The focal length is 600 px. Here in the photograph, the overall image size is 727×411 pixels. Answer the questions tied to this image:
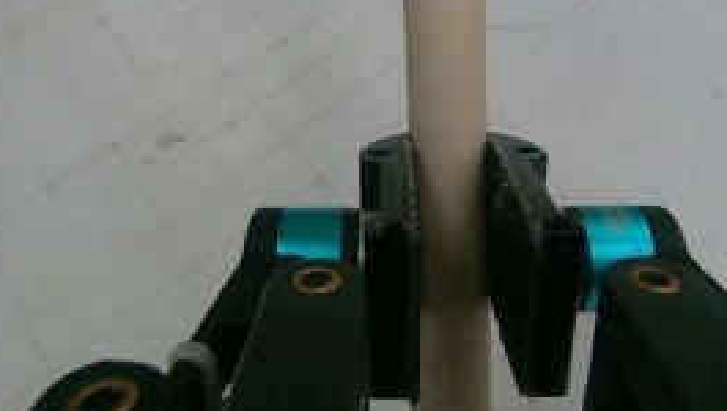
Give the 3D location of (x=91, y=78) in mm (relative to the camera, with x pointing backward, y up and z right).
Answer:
(-224, 48, -102)

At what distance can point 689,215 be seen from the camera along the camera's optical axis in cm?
17.3

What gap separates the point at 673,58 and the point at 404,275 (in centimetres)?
17.2

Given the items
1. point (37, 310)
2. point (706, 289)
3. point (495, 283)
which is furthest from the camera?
point (37, 310)

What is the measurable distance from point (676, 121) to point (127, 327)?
181mm

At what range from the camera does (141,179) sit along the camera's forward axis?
0.656 feet

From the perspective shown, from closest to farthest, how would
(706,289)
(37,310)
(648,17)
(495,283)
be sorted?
(706,289), (495,283), (37,310), (648,17)

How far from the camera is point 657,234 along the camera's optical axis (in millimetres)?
76

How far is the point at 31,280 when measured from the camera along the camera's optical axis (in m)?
0.187

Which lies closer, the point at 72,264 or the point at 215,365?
the point at 215,365

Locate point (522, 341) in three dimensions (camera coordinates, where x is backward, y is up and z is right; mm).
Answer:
(-79, -18, 21)

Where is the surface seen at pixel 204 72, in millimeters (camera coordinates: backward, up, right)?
(-219, 49, -58)

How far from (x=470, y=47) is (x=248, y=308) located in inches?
1.96

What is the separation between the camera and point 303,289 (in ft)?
0.224

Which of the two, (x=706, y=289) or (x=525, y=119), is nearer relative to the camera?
(x=706, y=289)

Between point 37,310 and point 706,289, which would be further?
point 37,310

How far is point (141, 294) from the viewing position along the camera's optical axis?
0.180 m

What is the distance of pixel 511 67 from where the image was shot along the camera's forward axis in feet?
0.676

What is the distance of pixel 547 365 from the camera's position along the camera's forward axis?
0.259ft

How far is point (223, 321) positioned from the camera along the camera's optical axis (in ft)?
0.238

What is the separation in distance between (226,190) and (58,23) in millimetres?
114

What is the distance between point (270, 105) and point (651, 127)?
0.128 m

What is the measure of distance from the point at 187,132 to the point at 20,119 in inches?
2.56
